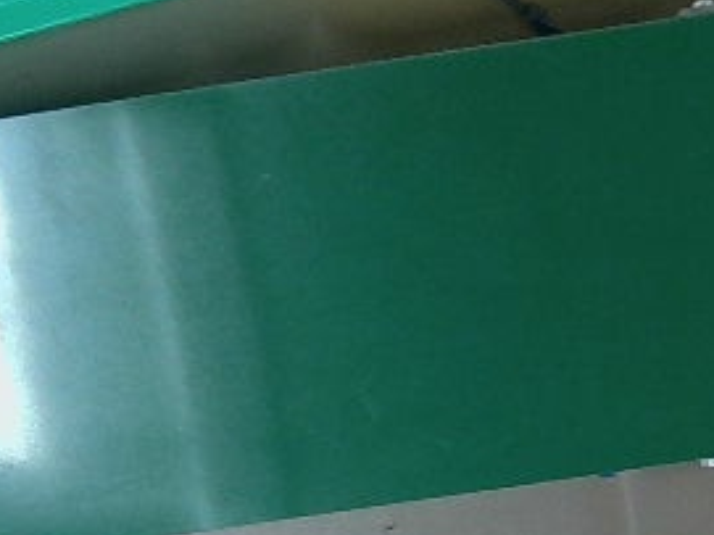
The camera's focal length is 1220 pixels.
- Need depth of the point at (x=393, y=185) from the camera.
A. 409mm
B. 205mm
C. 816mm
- A. 409mm
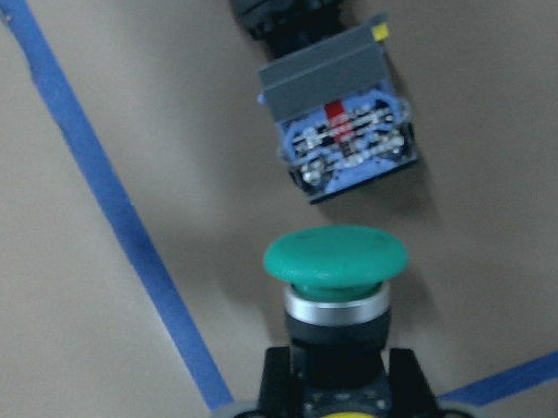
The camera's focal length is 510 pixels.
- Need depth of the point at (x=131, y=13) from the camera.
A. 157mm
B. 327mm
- A. 157mm
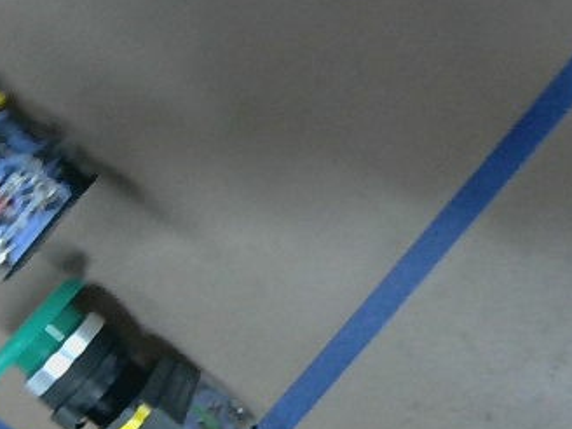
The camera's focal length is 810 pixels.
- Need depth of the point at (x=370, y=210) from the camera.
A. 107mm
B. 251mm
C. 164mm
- B. 251mm
